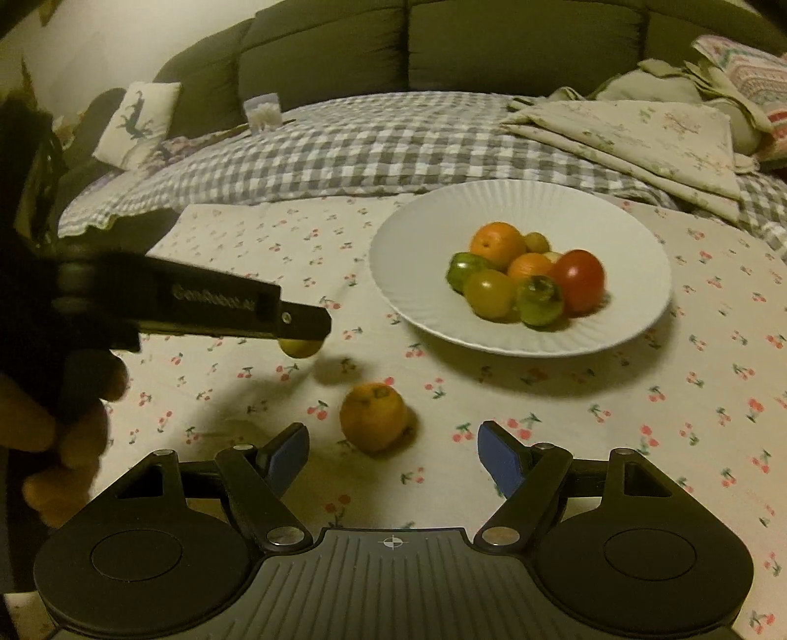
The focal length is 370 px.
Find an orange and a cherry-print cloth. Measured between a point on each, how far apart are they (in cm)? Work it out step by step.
Orange: pixel (375, 418), depth: about 17.4 cm
Cherry-print cloth: pixel (639, 408), depth: about 17.1 cm
Difference across the image: about 14.7 cm
Depth difference = 17.4 - 17.1 = 0.3 cm
Distance = sqrt(difference across the image^2 + depth difference^2) = sqrt(14.7^2 + 0.3^2) = 14.7 cm
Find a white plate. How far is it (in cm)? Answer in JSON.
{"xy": [629, 231], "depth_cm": 23.4}
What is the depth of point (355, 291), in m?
0.288
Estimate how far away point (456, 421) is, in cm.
19.1
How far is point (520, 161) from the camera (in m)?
0.349
